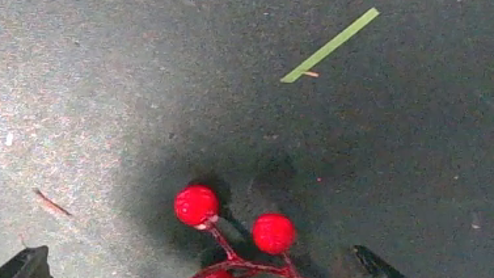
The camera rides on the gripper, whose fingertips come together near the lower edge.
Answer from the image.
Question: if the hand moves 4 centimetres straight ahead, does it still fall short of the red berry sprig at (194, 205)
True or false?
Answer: false

